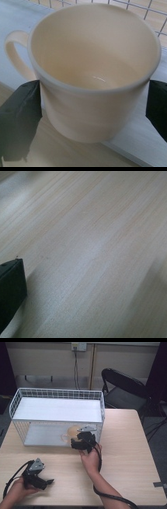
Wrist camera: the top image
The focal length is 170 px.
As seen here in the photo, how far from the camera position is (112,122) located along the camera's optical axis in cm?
11.3

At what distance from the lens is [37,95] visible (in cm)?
9.0

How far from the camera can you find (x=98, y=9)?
0.135 m

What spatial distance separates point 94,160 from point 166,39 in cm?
20.1

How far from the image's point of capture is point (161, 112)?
3.56 inches

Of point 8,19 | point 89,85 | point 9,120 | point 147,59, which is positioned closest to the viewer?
point 9,120

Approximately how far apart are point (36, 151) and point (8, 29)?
0.601 feet

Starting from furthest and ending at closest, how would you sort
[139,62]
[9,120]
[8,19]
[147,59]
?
[8,19] > [139,62] > [147,59] > [9,120]

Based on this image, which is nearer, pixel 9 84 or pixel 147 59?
pixel 147 59

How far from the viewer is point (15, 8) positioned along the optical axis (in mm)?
283

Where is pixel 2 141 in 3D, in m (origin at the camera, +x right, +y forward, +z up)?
(-0.033, 0.068, -0.024)

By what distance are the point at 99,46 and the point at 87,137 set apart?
0.086m

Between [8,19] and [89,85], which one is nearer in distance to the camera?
[89,85]

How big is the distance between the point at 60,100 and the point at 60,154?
9.8 centimetres

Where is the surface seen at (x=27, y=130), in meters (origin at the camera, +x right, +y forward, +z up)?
(-0.026, 0.077, -0.021)

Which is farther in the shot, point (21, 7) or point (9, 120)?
point (21, 7)

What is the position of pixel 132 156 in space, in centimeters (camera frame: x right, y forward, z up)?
(4.5, 15.5, -6.7)

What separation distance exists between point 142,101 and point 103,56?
6.5 centimetres

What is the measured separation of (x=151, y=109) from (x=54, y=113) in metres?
0.063

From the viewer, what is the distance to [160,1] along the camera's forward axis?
31.8 centimetres

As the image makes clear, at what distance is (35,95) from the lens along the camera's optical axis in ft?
0.284

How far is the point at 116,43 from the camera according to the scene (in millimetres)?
154

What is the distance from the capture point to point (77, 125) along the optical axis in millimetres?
128
